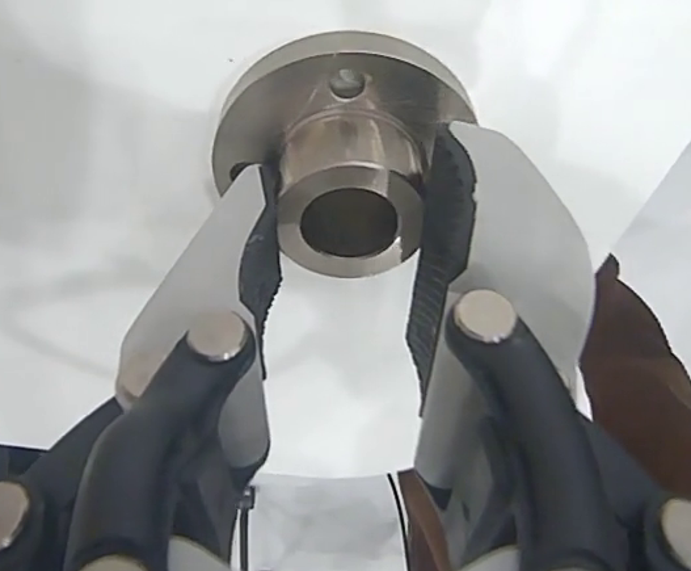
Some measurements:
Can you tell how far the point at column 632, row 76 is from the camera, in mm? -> 118 mm
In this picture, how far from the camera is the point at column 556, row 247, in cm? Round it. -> 10 cm
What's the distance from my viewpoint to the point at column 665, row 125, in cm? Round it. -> 13 cm
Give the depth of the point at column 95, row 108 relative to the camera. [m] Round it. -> 0.12 m
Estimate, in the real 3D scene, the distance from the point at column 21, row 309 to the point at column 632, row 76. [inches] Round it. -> 6 in
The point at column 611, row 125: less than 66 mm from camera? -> no
